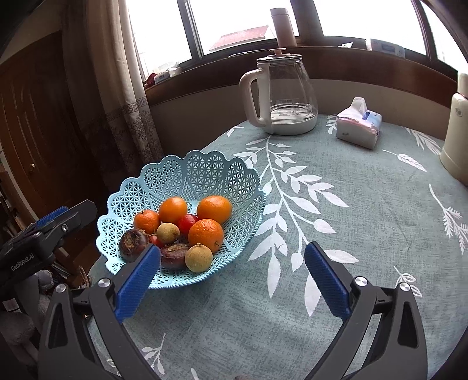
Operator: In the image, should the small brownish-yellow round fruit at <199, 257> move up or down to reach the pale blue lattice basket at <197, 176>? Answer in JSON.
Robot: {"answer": "up"}
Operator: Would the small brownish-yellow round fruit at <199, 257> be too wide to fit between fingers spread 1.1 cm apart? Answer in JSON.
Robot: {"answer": true}
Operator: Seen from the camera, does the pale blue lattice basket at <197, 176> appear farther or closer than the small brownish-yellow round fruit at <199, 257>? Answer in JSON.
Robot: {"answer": "farther"}
